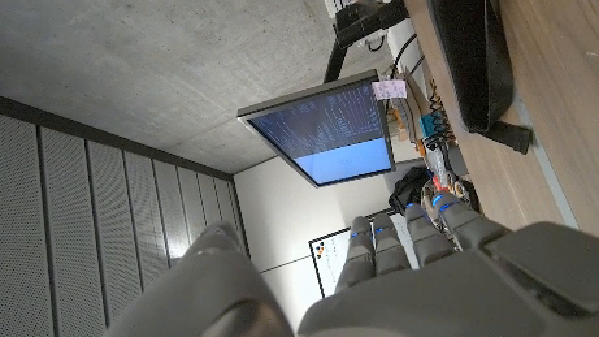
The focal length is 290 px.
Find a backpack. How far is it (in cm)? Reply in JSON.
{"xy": [471, 35], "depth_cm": 26.7}
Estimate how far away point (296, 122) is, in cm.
80.3
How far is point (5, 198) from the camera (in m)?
1.132
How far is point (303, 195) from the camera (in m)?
2.538
